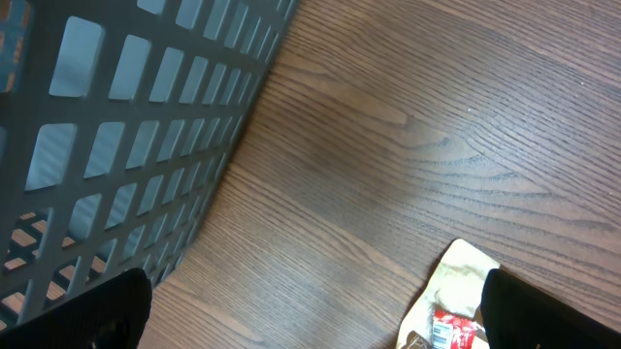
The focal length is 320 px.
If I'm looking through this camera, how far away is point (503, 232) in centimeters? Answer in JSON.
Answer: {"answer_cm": 27.3}
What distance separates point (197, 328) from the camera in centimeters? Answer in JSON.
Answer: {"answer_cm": 37.4}
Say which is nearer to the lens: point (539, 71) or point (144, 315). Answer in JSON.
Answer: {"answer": "point (144, 315)"}
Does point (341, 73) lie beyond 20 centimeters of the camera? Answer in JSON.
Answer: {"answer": true}
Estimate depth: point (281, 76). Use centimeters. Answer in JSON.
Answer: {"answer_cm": 30.1}
